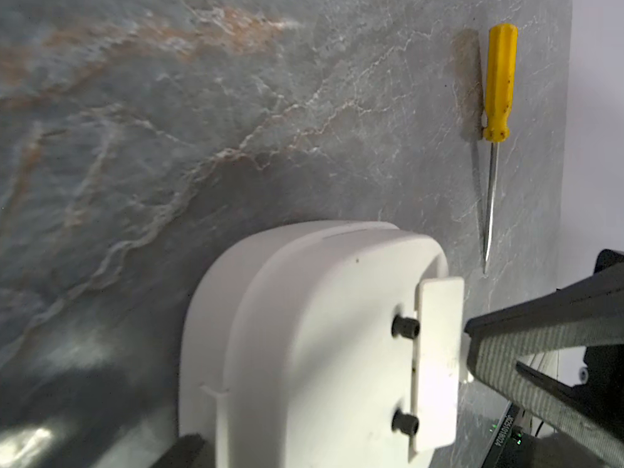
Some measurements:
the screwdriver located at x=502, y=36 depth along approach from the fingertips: 21.6 cm
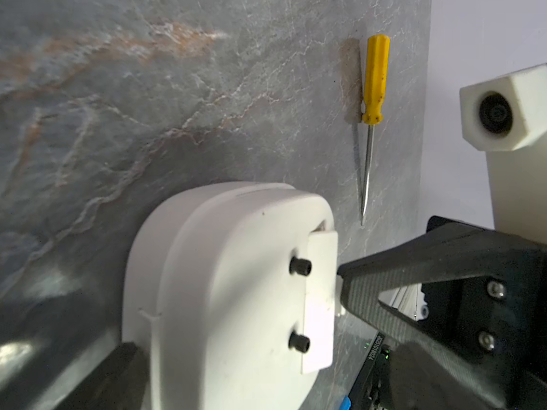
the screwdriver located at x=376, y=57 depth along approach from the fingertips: 21.3 cm
